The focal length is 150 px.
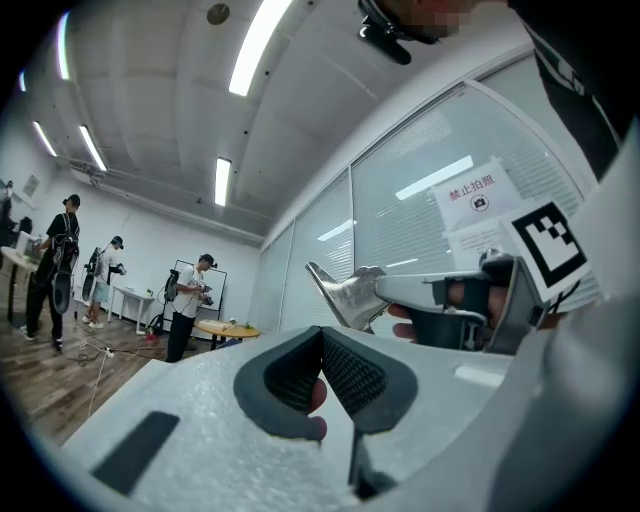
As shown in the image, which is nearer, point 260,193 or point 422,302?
point 422,302

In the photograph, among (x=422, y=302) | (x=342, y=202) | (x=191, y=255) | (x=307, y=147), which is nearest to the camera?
(x=422, y=302)

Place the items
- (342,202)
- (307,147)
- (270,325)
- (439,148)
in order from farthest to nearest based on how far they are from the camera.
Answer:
(307,147), (270,325), (342,202), (439,148)

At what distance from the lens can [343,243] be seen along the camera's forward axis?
102.0cm

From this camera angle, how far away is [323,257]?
3.893 feet

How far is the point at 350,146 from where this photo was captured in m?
1.326

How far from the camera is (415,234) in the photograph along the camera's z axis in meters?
0.614

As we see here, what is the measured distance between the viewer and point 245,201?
3.579m

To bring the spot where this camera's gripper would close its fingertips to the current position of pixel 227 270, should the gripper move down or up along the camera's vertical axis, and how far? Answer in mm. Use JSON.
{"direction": "down", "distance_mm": 385}

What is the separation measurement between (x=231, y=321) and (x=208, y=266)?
90.2 centimetres

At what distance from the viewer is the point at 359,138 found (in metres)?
1.229

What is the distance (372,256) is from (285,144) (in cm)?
244.3

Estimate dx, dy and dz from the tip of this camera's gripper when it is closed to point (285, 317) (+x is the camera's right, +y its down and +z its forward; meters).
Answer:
(-0.369, 0.619, 1.363)

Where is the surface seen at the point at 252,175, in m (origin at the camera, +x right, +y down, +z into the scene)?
(-1.422, -1.620, 2.816)

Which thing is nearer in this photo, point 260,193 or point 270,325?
point 270,325

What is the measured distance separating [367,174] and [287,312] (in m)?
1.438

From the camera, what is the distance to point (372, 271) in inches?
7.07

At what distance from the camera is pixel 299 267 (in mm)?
1505

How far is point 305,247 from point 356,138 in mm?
1222

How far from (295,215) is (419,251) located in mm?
1739

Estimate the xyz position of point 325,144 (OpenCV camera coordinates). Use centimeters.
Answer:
(7.7, -164.9, 201.6)

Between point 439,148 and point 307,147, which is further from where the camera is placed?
point 307,147

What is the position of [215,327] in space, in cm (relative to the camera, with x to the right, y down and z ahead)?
(-134.8, 96.5, 160.0)

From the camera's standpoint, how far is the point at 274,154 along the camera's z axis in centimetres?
236.1

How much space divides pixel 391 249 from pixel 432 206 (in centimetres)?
27.7

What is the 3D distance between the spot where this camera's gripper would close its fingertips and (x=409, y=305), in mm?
73

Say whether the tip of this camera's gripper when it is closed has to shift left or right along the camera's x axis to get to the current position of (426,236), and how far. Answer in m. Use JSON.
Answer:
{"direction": "right", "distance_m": 0.444}
